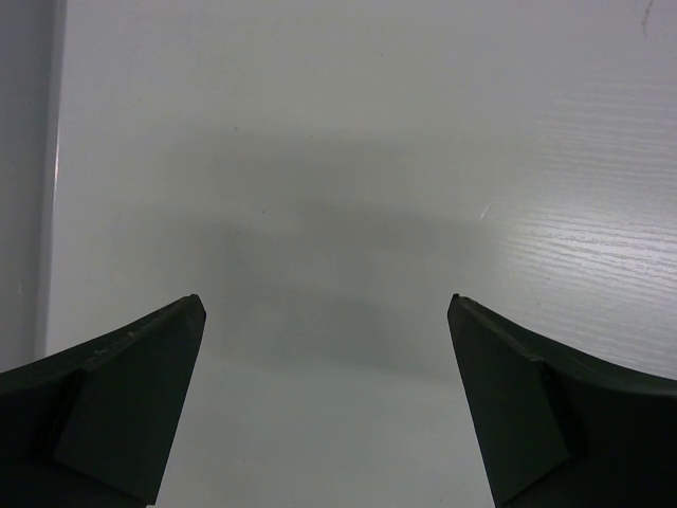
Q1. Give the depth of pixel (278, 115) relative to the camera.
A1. 23.8 cm.

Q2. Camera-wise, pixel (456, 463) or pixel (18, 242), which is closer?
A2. Pixel (456, 463).

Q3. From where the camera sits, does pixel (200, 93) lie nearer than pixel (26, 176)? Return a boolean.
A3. True

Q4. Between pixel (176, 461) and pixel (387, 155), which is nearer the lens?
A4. Pixel (387, 155).

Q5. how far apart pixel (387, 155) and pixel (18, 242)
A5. 28.1 cm.

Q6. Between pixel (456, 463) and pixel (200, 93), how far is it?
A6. 26.0 cm.

